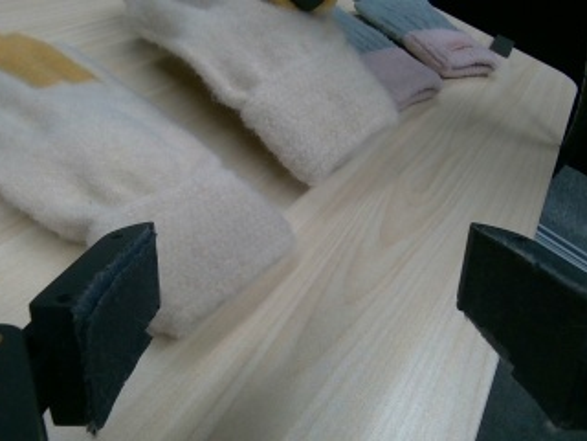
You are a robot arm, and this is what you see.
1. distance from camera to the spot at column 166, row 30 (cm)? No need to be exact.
20
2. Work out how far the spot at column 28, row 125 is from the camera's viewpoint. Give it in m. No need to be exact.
0.17
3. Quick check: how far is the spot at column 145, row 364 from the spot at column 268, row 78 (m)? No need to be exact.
0.14
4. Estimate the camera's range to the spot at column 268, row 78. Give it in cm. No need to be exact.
19
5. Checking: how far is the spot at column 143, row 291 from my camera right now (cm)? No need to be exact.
9
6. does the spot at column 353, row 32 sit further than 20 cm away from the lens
Yes
